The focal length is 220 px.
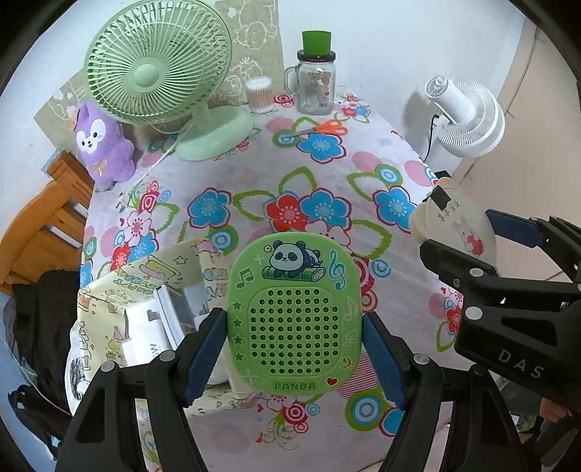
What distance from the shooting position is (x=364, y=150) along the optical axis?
355 millimetres

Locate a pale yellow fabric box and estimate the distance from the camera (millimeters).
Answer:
[145,291], 228 millimeters

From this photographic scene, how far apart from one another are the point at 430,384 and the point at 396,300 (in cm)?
21.4

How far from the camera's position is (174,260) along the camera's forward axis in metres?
0.20

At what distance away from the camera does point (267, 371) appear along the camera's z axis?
0.349ft

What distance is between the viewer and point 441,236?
118 mm

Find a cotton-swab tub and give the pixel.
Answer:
(259, 95)

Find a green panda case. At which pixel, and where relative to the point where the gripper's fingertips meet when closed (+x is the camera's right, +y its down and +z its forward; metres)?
(295, 312), offset (0.002, -0.004, -0.018)

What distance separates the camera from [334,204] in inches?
12.30

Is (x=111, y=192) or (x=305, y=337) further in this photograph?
(x=111, y=192)

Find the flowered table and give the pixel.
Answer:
[254, 182]

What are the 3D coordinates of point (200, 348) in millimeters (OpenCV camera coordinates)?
(-38, 39, 81)

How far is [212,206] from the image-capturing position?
0.33 metres

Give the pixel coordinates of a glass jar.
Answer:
(315, 84)

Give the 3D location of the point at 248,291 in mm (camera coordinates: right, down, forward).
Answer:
(-24, 20, 116)

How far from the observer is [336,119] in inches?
15.47

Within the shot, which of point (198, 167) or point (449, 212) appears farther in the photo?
point (198, 167)

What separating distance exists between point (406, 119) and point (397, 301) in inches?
29.82

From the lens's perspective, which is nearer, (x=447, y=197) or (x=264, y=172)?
(x=447, y=197)

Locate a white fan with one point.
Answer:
(468, 116)

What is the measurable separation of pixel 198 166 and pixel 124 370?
0.38m

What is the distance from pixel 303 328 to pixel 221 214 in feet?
0.84

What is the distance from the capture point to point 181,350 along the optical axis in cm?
7.8
